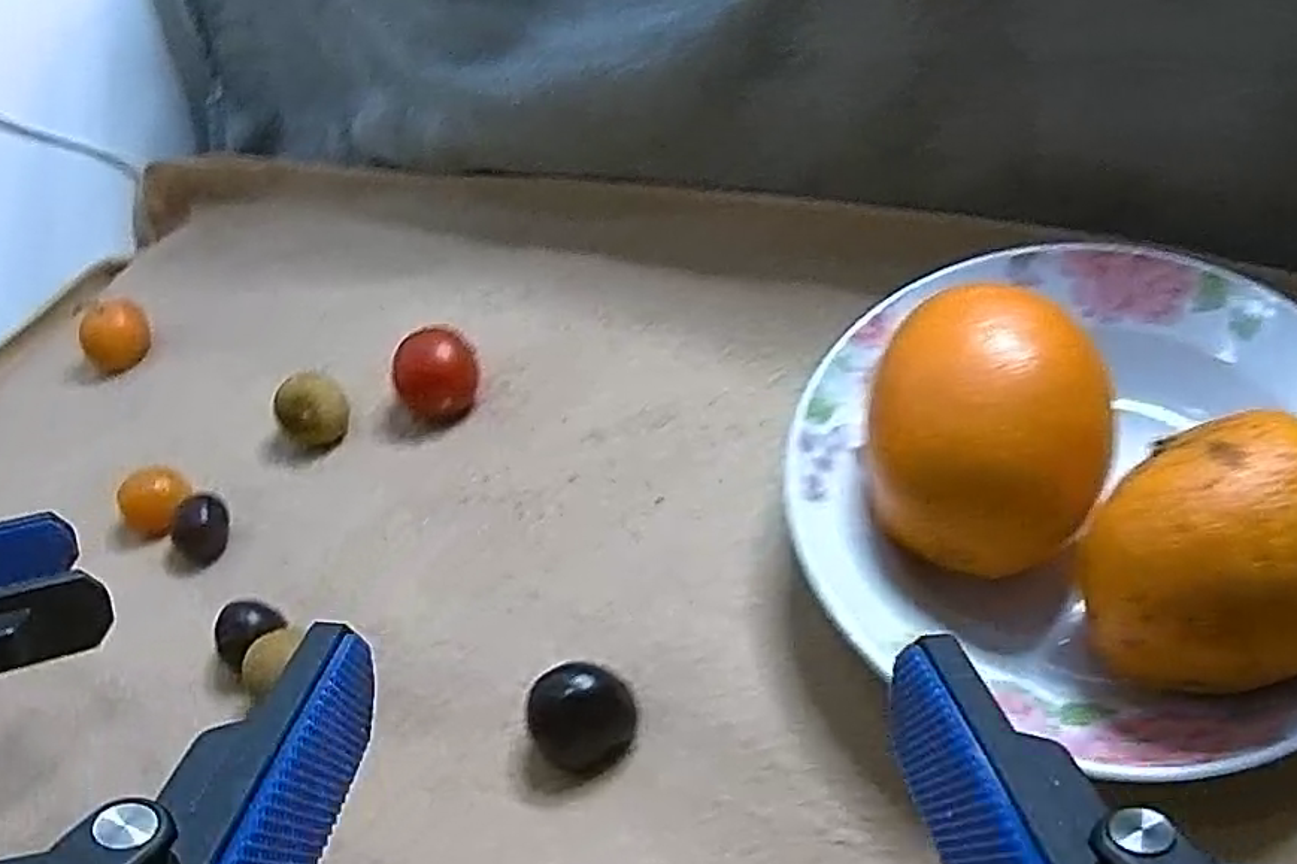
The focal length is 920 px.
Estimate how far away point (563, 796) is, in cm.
20.7
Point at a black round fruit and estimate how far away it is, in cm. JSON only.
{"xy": [197, 526], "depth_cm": 29.0}
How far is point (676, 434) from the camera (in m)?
0.290
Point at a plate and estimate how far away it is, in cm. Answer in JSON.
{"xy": [1193, 337], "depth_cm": 24.6}
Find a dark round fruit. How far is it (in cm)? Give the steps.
Pixel: (579, 708)
Endpoints: (535, 740), (632, 691)
Size in pixels = sqrt((632 - 535)^2 + (740 - 691)^2) = 109 px
Actual size ≈ 2.6 cm
Distance from the camera = focal length * actual size / size in pixels = 920 * 2.6 / 109 = 21.9 cm
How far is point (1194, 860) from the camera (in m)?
0.066
